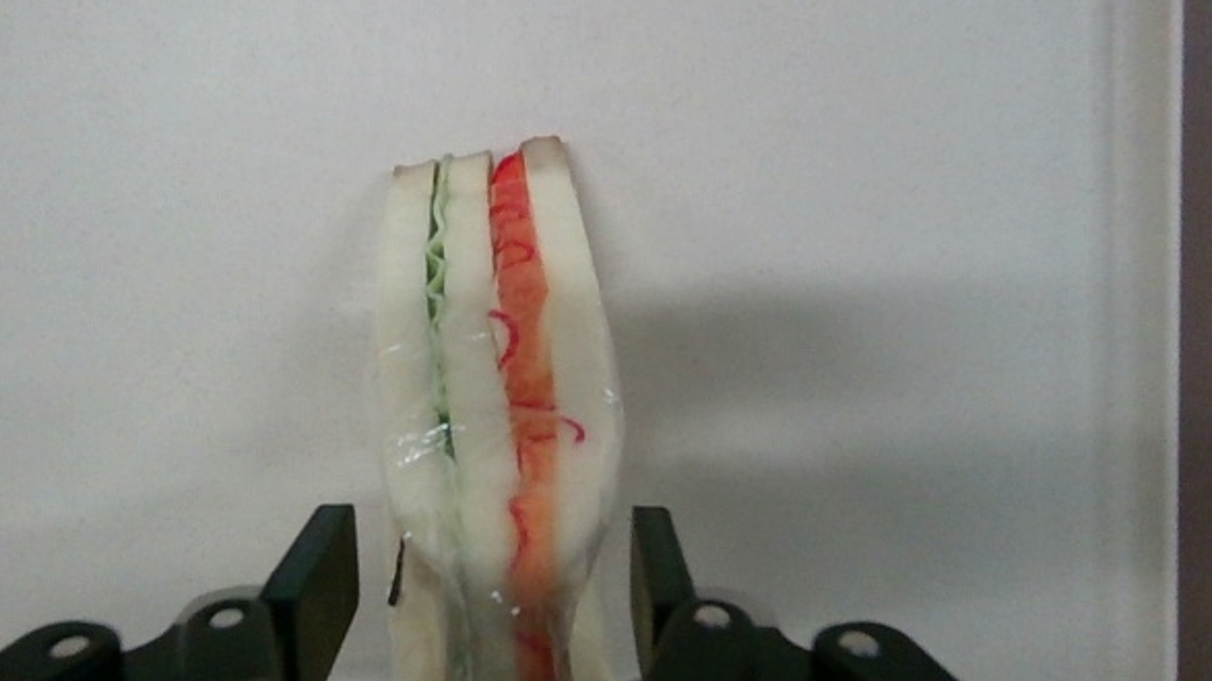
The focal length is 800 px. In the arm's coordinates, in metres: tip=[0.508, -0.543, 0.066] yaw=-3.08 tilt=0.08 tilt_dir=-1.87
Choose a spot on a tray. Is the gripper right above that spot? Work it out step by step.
Tray: pixel (862, 89)
Where the gripper would land: (497, 541)
Gap right in the image ≈ 0.098 m
Gap up in the image ≈ 0.099 m
Image right, in the arm's axes = (cos(yaw), sin(yaw)) = (cos(-3.08), sin(-3.08)) = (-0.998, -0.062)
Image up, in the arm's axes = (-sin(yaw), cos(yaw)) = (0.062, -0.998)
Move = gap right * image right + gap up * image up = 0.098 * (-0.998, -0.062) + 0.099 * (0.062, -0.998) = (-0.092, -0.105) m
Goal = tip + move = (0.508, -0.543) + (-0.092, -0.105) = (0.416, -0.648) m
Length of the move = sqrt((-0.092)^2 + (-0.105)^2) = 0.140 m
Lined up (within 0.02 m)? 0.140 >= 0.02, so no
